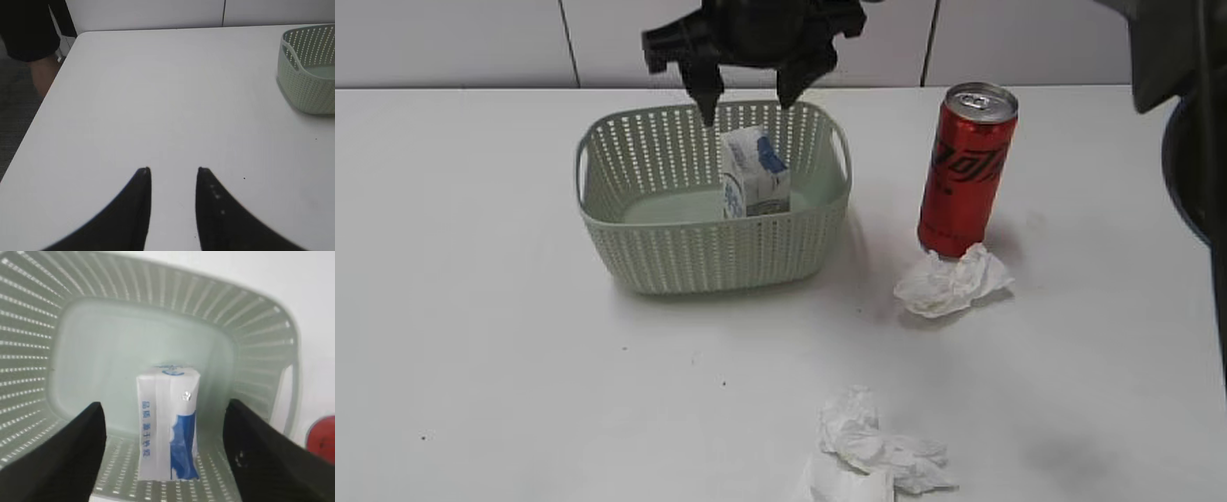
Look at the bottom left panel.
What is the projected distance from the fingertips to the basket at pixel <94, 350> along the approach direction?
About 0.135 m
The gripper needs to line up with the basket at pixel <94, 350>; what side-to-side move does that take?
0.067 m left
